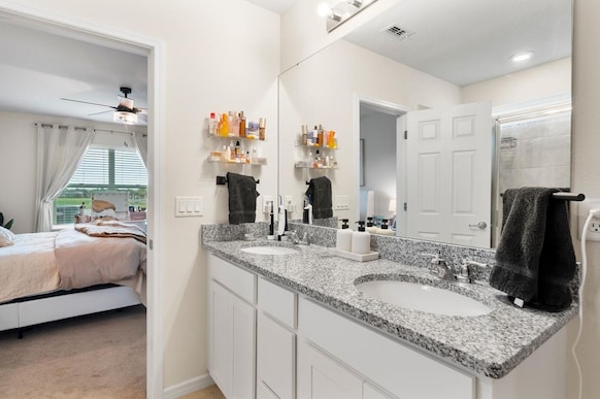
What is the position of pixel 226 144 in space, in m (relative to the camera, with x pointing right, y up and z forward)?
(-0.47, 0.34, 1.97)

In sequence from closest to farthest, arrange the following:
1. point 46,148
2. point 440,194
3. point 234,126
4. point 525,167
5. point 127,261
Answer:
point 525,167, point 440,194, point 234,126, point 127,261, point 46,148

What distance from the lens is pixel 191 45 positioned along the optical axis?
1831 millimetres

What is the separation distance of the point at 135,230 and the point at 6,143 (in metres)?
2.83

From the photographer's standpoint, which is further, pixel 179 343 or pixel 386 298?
pixel 179 343

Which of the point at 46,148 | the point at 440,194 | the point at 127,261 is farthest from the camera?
the point at 46,148

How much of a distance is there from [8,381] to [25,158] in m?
4.02

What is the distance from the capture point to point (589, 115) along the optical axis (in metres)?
0.94

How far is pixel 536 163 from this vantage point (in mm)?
1019

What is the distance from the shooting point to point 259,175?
6.95 ft

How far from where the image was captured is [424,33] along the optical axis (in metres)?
1.38

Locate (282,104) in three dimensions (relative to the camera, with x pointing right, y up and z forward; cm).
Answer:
(-12, 65, 215)

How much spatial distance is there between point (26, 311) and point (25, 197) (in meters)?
3.07

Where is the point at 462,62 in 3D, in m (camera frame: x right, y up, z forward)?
(0.63, 0.53, 1.22)

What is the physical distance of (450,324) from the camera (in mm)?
756

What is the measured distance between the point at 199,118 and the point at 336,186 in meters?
0.91

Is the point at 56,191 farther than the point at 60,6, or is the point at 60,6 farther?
the point at 56,191

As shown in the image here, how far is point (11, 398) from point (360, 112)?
2.55 m

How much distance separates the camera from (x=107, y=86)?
3.47 meters

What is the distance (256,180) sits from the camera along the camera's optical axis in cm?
209

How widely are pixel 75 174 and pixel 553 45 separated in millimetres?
6079

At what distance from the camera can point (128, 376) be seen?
6.56 ft

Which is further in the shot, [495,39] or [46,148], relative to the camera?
[46,148]
